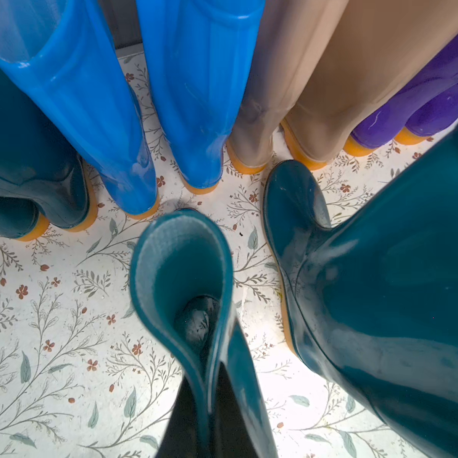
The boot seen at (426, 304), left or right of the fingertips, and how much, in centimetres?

11.3cm right.

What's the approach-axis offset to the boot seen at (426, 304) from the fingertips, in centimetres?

3.8cm.

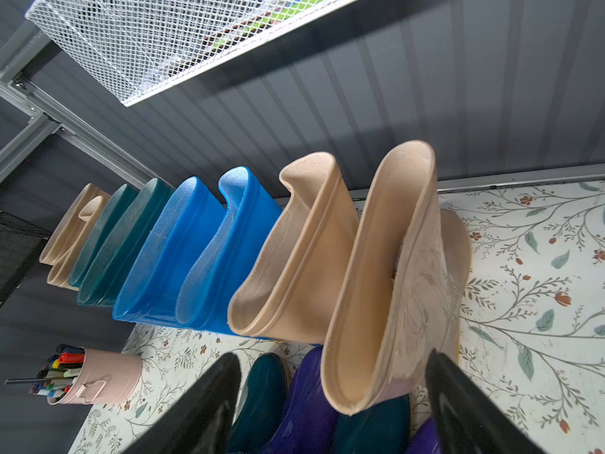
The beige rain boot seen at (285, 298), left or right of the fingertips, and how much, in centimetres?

3.9cm left.

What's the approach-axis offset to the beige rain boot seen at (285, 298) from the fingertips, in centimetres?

8.2cm.

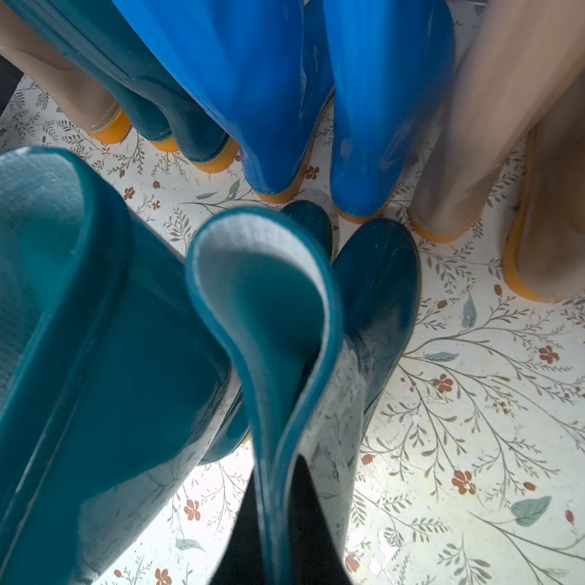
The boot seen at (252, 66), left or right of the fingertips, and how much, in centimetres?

2.1cm left.

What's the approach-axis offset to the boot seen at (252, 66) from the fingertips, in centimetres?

16.2cm.

